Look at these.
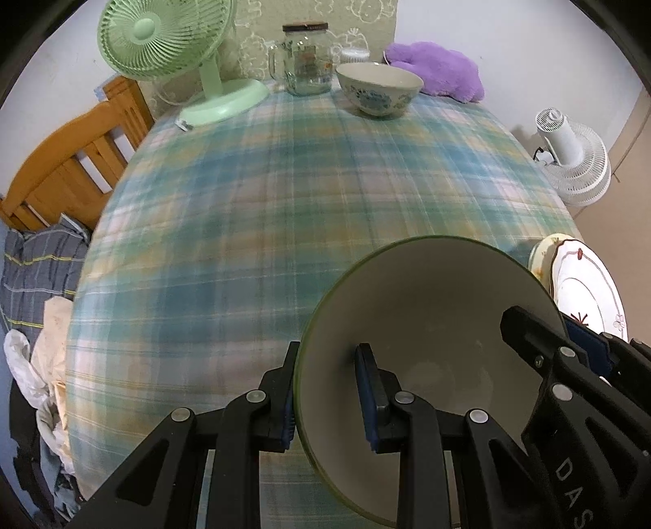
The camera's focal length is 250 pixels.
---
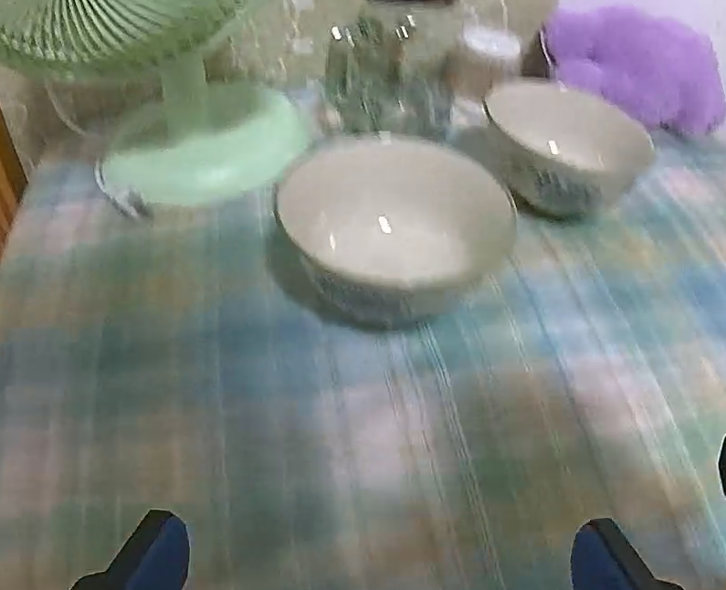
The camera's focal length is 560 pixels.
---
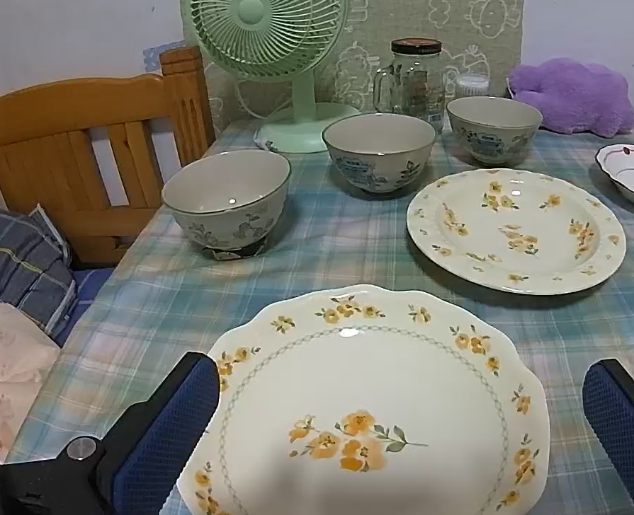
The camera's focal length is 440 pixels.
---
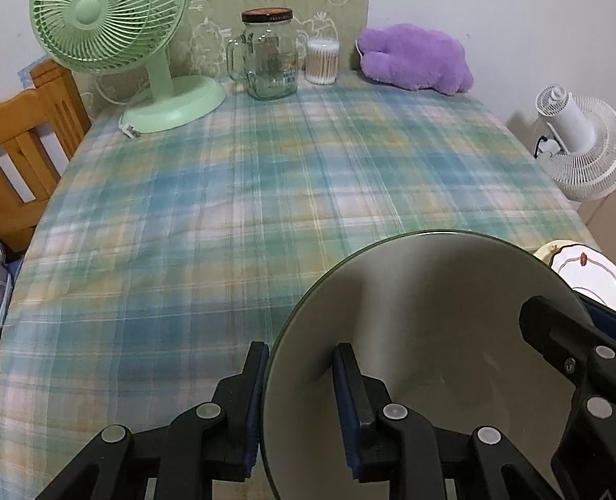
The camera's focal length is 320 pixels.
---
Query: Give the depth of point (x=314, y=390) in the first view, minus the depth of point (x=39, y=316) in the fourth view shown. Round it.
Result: -5 in.
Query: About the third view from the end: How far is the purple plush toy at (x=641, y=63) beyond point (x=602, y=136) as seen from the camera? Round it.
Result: About 3 in.
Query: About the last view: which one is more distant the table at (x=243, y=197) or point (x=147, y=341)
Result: The table at (x=243, y=197).
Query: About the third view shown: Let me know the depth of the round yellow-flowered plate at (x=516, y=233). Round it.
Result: About 15 in.
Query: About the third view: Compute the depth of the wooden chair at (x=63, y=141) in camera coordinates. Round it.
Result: About 32 in.
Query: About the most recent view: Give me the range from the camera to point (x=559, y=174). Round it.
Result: About 22 in.
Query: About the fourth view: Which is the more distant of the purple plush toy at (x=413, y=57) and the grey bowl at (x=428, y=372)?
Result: The purple plush toy.
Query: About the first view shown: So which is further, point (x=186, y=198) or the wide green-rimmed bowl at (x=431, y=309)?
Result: Point (x=186, y=198).
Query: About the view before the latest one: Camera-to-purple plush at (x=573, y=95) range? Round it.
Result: About 22 in.
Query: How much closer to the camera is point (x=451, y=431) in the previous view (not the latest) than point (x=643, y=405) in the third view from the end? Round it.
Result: 2 in.
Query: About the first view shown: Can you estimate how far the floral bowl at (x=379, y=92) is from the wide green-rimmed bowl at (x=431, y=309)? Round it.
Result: About 11 in.
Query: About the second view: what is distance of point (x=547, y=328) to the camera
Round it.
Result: About 13 in.
